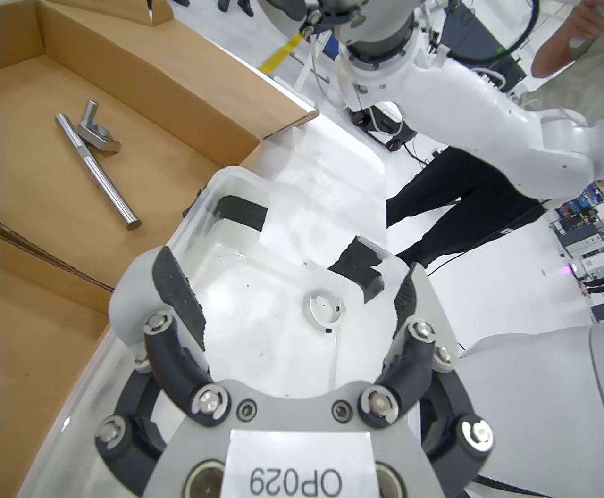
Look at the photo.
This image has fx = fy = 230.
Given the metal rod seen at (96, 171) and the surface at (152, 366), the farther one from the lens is the metal rod seen at (96, 171).
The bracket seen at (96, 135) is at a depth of 0.21 metres.
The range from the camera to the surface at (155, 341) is 0.07 metres.
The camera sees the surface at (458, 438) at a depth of 0.06 metres.
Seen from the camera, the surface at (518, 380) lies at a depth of 0.26 metres.
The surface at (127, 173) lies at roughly 0.23 metres from the camera.
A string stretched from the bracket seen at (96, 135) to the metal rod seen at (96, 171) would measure 0.04 metres.
